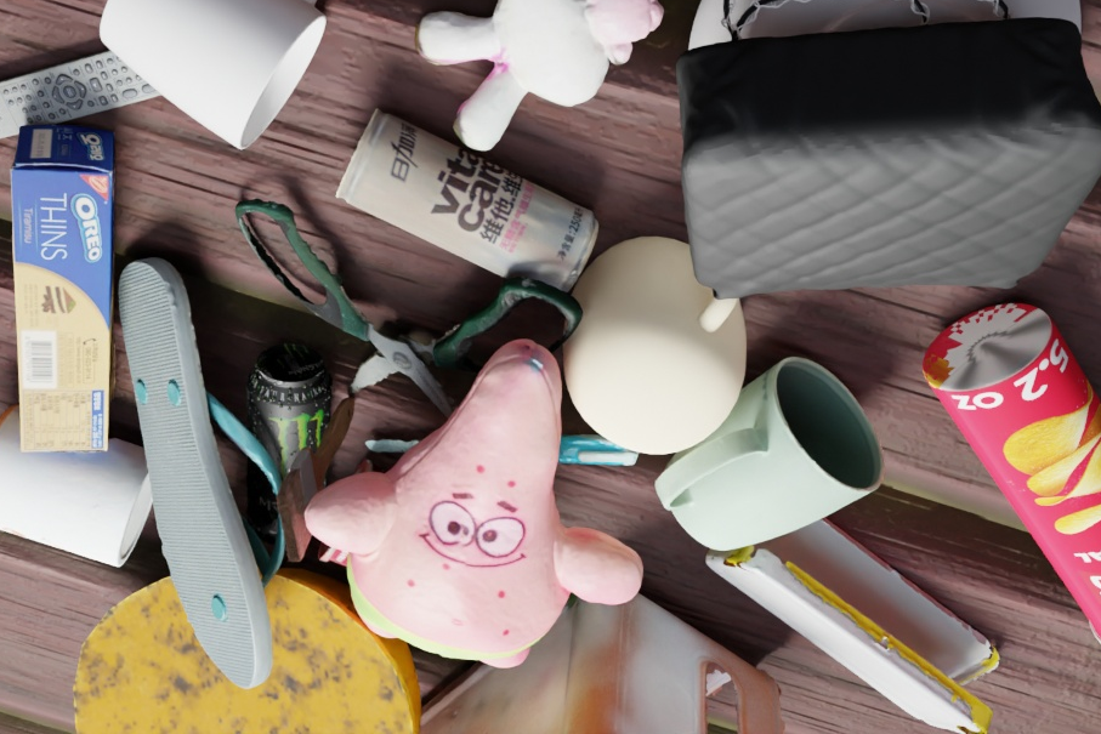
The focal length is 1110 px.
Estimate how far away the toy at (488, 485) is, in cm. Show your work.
Endpoints: (305, 525), (561, 378)
Actual size ≈ 16.4 cm
Size in the image = sqrt((561 - 305)^2 + (525 - 378)^2) = 295 px
Distance from the camera = focal length * actual size / size in the image = 1110 * 16.4 / 295 = 61.7 cm
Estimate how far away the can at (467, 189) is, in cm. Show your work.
Endpoints: (354, 152), (588, 261)
Actual size ≈ 14.0 cm
Size in the image = sqrt((588 - 354)^2 + (261 - 152)^2) = 258 px
Distance from the camera = focal length * actual size / size in the image = 1110 * 14.0 / 258 = 60.2 cm
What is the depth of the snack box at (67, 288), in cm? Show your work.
Endpoints: (61, 125), (61, 452)
Actual size ≈ 19.8 cm
Size in the image = 452 - 125 = 327 px
Distance from the camera = focal length * actual size / size in the image = 1110 * 19.8 / 327 = 67.2 cm
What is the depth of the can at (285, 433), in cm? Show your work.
Endpoints: (270, 345), (270, 541)
Actual size ≈ 12.6 cm
Size in the image = 541 - 345 = 196 px
Distance from the camera = focal length * actual size / size in the image = 1110 * 12.6 / 196 = 71.4 cm
